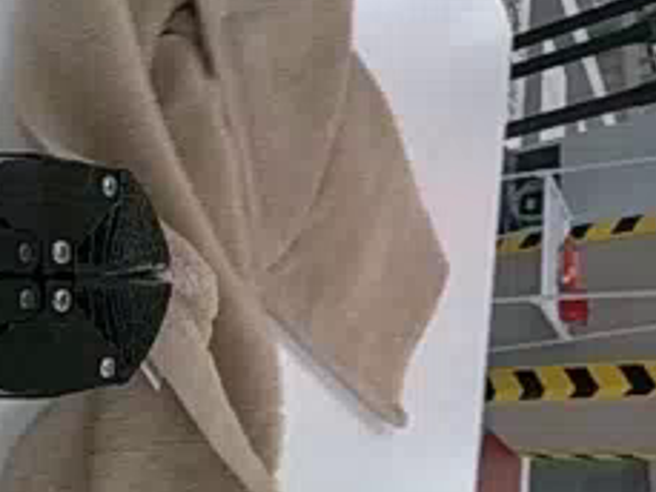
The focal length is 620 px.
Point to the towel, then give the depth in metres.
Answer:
(319, 147), 0.352 metres

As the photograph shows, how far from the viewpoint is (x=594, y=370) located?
6.819 ft

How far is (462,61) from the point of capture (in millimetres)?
707

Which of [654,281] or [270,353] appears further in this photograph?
[654,281]

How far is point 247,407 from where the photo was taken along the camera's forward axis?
0.949 ft

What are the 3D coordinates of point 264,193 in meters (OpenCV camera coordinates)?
(-0.033, -0.028, 0.339)

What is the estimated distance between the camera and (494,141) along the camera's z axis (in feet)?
2.47

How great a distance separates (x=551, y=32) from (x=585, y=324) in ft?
3.27

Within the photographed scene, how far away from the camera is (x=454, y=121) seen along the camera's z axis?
0.66m

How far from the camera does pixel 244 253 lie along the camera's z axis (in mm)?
308

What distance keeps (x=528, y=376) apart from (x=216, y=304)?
214.6cm

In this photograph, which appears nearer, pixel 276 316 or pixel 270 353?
pixel 270 353

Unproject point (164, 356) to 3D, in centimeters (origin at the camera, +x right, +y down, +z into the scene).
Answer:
(-6.6, 4.5, 25.7)

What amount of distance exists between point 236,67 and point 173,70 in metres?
0.03

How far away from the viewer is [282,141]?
34.0 centimetres

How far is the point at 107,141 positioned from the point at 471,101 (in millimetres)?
525

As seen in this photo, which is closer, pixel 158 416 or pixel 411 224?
pixel 158 416

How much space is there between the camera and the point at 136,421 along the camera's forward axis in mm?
265
